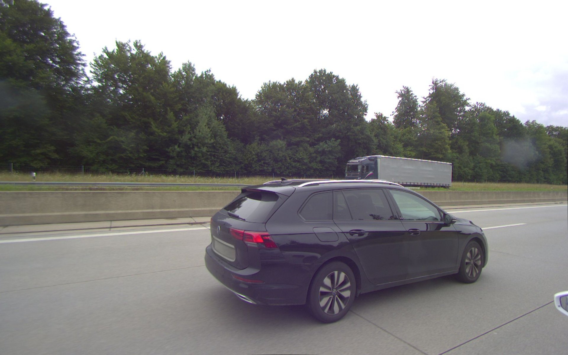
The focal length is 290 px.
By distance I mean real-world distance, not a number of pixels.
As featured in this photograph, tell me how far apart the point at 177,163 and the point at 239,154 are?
10088 mm

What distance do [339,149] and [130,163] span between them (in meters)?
37.6

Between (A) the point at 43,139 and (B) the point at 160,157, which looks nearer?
(A) the point at 43,139

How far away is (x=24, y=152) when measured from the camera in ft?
117

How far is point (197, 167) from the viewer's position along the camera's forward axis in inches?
1752

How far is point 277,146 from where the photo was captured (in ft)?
174

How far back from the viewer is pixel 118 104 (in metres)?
41.9

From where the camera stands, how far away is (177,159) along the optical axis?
142 ft

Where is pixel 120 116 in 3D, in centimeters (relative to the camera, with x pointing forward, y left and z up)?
(4183, 2380, 869)

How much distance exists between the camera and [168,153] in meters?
42.6

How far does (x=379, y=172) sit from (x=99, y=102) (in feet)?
134

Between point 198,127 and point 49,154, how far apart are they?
18589 millimetres

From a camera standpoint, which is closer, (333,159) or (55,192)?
(55,192)

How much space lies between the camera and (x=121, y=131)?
3957cm

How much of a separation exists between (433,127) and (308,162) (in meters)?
42.5

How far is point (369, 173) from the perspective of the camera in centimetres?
3085

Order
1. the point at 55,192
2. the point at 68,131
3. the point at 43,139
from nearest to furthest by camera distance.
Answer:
the point at 55,192 < the point at 43,139 < the point at 68,131

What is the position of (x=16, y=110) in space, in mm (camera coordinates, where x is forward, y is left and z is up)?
(32072, 29685, 7292)

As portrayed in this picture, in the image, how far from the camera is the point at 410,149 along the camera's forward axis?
76.0 m

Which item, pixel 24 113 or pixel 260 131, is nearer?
pixel 24 113

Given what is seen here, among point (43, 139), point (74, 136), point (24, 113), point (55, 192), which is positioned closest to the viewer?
point (55, 192)

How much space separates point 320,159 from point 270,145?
10.6 metres

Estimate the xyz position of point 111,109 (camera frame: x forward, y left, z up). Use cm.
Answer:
(4300, 2572, 999)
